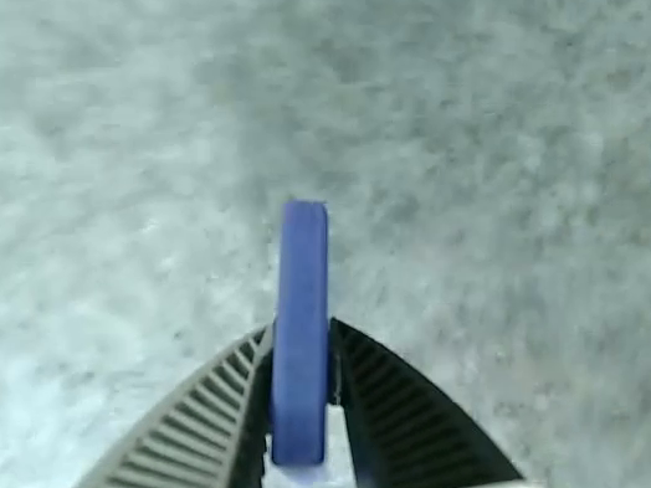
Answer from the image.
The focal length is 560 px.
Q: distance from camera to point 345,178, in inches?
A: Point 345,178 sits about 5.5 inches away.
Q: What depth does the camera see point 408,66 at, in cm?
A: It's about 13.0 centimeters away.
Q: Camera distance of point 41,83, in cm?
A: 14.2 centimeters, roughly.
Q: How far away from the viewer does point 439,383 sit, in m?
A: About 0.152 meters from the camera.
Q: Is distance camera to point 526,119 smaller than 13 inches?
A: yes
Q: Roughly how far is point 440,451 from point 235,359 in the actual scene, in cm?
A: Estimated: 4.2 centimeters.
